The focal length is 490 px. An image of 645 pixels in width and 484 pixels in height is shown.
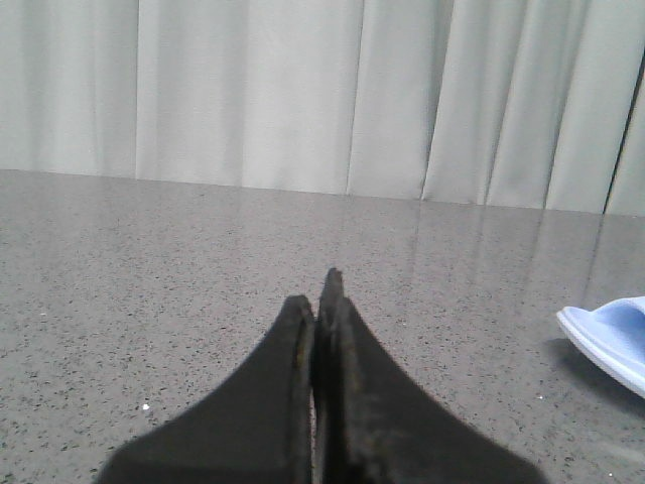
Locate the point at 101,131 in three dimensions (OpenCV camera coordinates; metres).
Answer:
(-0.319, -0.126, 0.715)

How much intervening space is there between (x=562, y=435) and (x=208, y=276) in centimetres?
28.3

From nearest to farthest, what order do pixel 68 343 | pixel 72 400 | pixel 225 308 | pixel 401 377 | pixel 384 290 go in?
pixel 401 377, pixel 72 400, pixel 68 343, pixel 225 308, pixel 384 290

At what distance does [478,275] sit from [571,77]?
1.391 feet

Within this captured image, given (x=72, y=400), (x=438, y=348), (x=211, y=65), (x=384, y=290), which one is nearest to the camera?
(x=72, y=400)

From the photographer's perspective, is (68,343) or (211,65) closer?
(68,343)

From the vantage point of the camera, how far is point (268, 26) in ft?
2.23

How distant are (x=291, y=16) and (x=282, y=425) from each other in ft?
2.25

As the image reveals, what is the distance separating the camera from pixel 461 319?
38.7 cm

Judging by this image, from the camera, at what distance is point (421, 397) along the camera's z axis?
0.08m

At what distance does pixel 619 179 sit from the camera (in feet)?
2.51

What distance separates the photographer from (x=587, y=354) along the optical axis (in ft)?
0.99

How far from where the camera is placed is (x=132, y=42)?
677 millimetres

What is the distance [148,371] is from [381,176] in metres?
0.52

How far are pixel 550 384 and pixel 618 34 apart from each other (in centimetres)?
60.4

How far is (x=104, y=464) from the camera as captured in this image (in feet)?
0.72

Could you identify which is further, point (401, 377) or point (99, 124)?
point (99, 124)

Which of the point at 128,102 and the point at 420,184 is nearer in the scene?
the point at 128,102

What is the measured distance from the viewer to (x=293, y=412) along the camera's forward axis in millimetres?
70

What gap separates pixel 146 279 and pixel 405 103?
18.08 inches

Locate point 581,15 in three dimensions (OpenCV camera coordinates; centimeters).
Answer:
(36.4, -28.8, 70.5)

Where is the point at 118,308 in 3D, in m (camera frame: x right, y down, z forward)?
(-0.148, 0.064, 0.359)

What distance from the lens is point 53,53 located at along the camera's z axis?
0.68 metres
